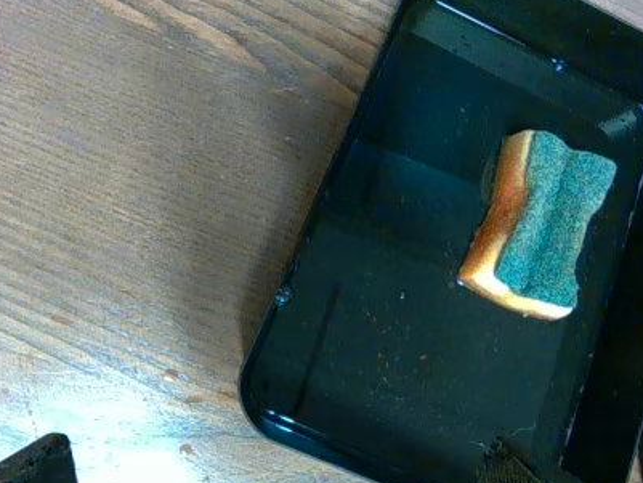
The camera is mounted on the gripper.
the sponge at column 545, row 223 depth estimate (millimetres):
264
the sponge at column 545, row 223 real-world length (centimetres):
9
